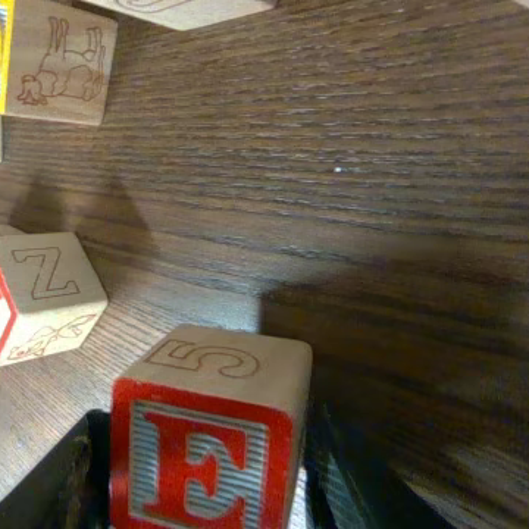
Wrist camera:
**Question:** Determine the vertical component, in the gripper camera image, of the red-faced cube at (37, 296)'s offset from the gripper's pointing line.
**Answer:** 0.4 centimetres up.

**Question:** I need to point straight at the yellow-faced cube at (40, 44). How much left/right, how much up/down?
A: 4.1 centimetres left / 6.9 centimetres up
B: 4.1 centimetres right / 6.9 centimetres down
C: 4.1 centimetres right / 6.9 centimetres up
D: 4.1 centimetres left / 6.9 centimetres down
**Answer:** A

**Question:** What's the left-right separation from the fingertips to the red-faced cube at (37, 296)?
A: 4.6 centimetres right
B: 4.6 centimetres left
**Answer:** B

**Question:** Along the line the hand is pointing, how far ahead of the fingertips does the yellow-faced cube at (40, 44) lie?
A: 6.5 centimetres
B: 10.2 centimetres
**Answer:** A

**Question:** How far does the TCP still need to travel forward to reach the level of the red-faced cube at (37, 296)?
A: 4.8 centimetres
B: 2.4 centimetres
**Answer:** A

